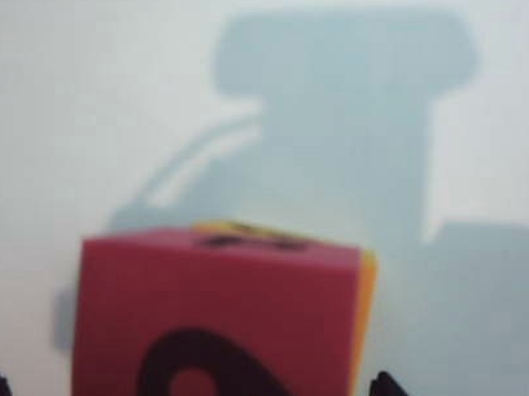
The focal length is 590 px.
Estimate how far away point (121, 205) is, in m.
0.206
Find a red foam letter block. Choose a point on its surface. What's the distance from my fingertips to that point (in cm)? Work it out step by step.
Where the fingertips would meet: pixel (193, 394), depth ~ 9.6 cm
Red foam letter block: pixel (213, 338), depth ~ 9.6 cm
Ahead = object depth - fingertip depth = 9.6 - 9.6 = 0.0 cm
Right of the fingertips ~ 0.3 cm
Down from the fingertips ~ -0.9 cm
Distance = sqrt(ahead**2 + right**2 + down**2) = sqrt(0.0**2 + 0.3**2 + (-0.9)**2) = 0.9 cm
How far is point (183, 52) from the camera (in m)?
0.204
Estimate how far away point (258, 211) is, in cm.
19.8
